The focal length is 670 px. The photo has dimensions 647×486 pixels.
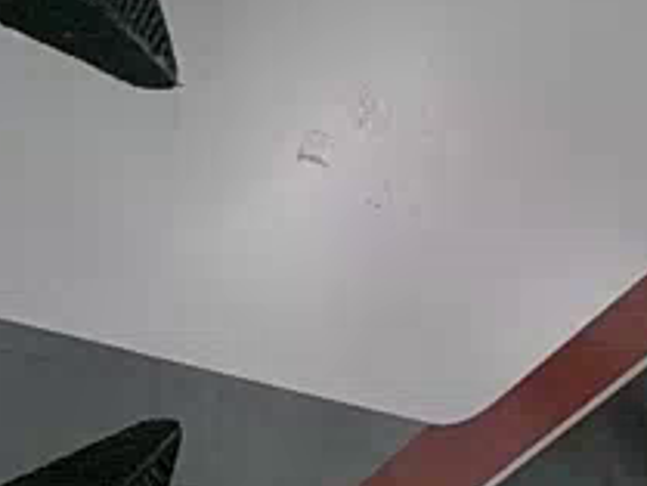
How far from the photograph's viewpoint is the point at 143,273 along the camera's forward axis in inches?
12.87

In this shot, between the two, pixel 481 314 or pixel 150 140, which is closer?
pixel 150 140

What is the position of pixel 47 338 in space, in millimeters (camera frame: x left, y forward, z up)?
(551, 1487, -197)

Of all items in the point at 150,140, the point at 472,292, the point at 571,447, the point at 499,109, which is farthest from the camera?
the point at 571,447

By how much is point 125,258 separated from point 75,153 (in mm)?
60

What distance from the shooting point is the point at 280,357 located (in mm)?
406

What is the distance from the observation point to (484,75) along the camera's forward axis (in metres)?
0.307

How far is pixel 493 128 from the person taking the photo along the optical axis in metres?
0.331

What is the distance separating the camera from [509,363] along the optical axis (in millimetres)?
511

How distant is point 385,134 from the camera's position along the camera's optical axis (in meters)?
0.313

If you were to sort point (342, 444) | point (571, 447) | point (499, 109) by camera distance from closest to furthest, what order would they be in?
point (499, 109) < point (342, 444) < point (571, 447)

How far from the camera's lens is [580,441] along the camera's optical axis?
3.200 m

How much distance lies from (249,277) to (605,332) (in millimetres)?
2389

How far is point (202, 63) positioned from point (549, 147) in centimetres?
19.2

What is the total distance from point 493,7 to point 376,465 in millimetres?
2409

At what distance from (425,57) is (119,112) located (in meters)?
0.125

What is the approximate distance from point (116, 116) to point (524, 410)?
265.1 centimetres

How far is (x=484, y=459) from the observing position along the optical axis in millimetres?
2880

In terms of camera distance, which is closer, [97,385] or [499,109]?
[499,109]

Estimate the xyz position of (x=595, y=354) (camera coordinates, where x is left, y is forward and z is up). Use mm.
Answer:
(-1086, 2542, -447)

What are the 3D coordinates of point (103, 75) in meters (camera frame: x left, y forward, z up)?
(0.076, 0.256, 0.059)

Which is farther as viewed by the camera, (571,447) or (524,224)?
(571,447)

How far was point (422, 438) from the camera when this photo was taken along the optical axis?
2483 millimetres
